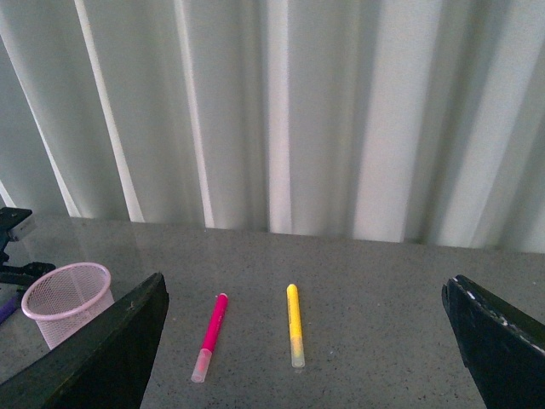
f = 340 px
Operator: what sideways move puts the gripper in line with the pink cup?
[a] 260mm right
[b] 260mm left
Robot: b
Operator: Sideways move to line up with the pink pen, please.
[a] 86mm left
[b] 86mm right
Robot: a
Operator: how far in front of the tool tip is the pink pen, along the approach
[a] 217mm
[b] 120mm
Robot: a
